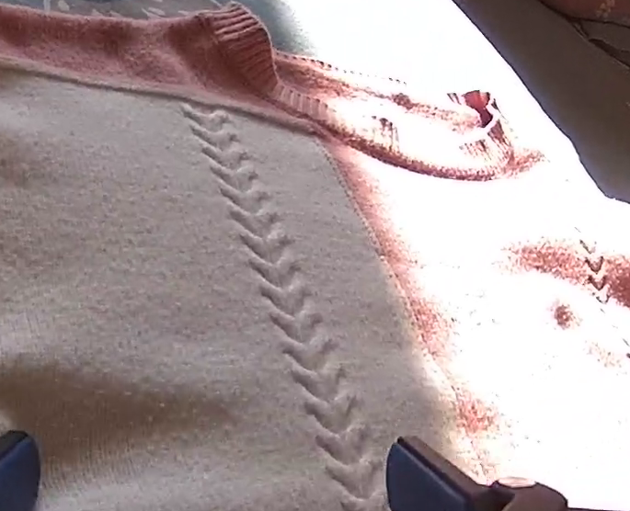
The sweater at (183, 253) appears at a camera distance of 22 cm.
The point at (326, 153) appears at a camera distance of 31 cm.
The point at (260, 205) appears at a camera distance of 25 cm.
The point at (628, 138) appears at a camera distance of 72 cm.
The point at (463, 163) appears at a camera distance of 38 cm.
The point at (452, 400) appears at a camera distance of 24 cm.
